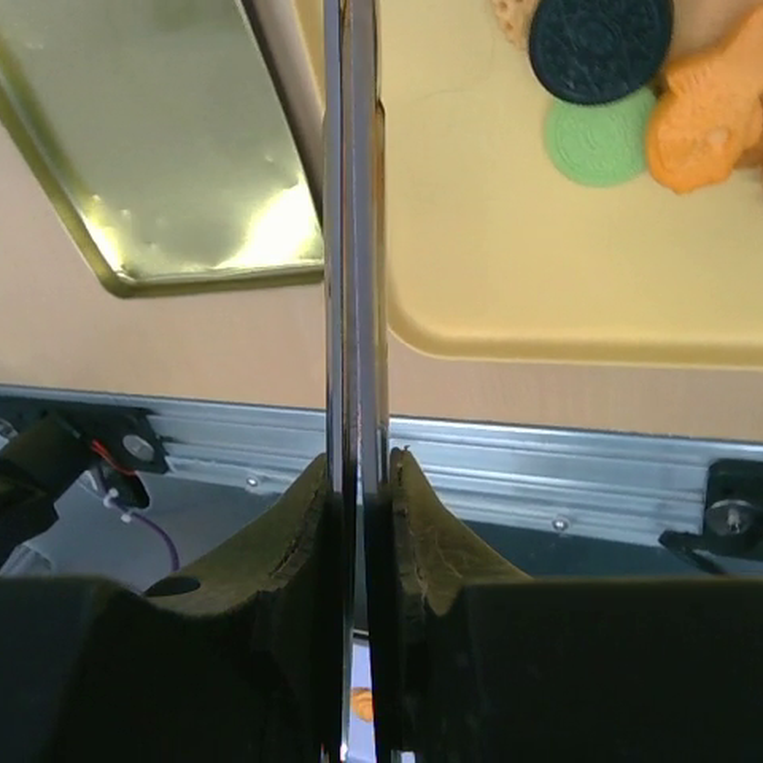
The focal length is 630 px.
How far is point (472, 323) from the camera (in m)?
0.328
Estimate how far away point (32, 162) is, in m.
0.356
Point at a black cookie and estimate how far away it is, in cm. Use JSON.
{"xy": [595, 48], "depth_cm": 20.6}
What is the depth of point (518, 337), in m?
0.322
